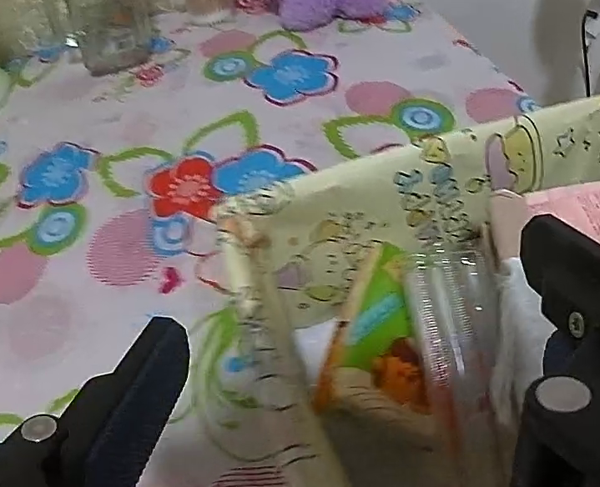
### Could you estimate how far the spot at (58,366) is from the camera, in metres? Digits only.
0.26

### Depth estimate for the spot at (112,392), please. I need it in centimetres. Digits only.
9

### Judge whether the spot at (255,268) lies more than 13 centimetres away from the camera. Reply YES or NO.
YES.

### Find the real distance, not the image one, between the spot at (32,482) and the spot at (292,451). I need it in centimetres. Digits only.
7

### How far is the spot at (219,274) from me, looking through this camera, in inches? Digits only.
12

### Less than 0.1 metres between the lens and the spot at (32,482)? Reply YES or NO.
YES.

